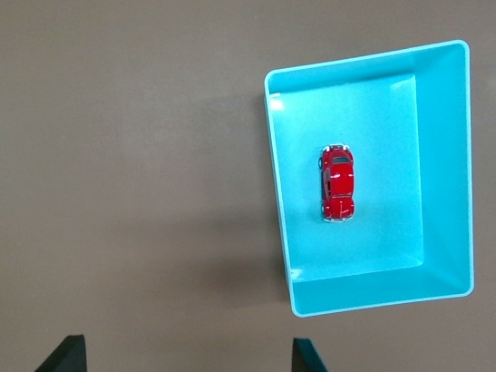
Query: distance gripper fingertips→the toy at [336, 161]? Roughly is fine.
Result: approximately 0.41 meters
